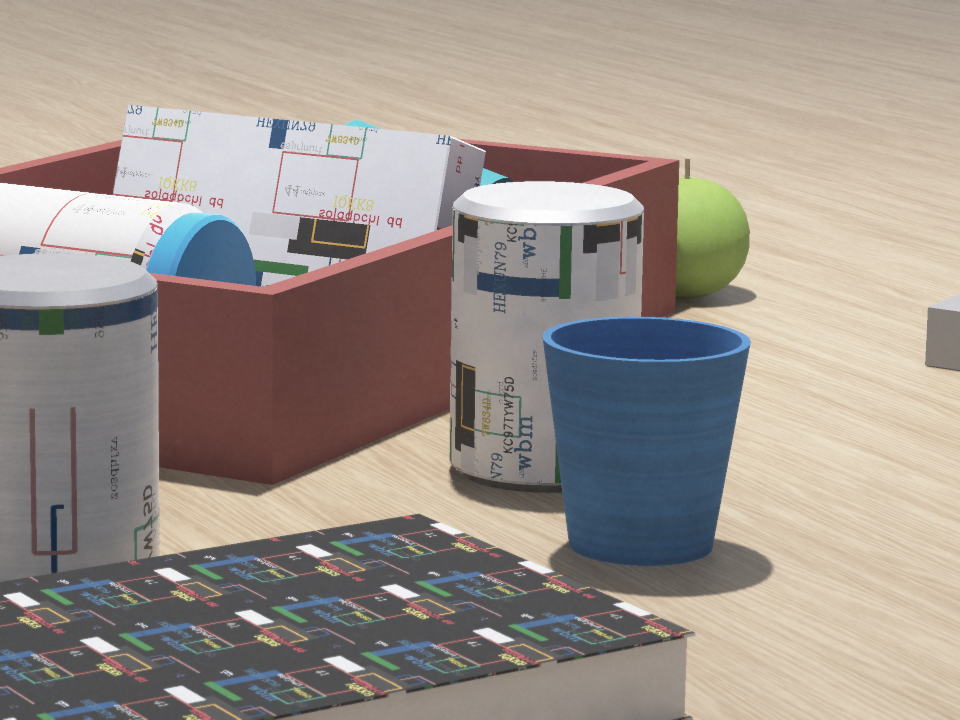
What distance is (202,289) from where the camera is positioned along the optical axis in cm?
121.6

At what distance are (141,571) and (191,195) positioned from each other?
1.554 feet

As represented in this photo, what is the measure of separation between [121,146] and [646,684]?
0.605 meters

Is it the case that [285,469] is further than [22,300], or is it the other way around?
[285,469]

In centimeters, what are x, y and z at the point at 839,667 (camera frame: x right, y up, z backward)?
(11.5, -9.9, -101.2)

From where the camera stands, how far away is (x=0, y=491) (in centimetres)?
104.1

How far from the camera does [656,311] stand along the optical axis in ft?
5.012

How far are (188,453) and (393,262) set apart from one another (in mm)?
121

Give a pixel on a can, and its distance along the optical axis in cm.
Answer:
(519, 295), 119.4 cm

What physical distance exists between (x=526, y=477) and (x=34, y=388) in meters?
0.244

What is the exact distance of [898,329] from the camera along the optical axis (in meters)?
1.514

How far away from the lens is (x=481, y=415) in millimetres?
1213

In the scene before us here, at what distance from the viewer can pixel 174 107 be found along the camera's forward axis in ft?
7.182

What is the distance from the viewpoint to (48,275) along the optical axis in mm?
1054

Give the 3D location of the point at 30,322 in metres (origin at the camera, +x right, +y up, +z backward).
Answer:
(-0.146, 0.012, -1.026)

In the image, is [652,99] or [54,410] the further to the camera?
[652,99]

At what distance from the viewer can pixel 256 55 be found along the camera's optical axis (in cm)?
246.8
